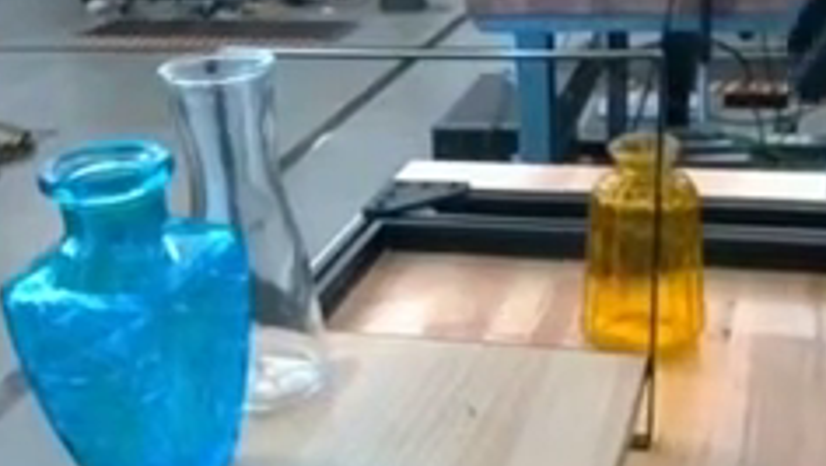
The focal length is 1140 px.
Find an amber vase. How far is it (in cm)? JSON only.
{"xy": [628, 197], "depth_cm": 58.1}
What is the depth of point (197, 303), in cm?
40.5
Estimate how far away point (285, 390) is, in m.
0.498
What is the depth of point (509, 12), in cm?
165.3
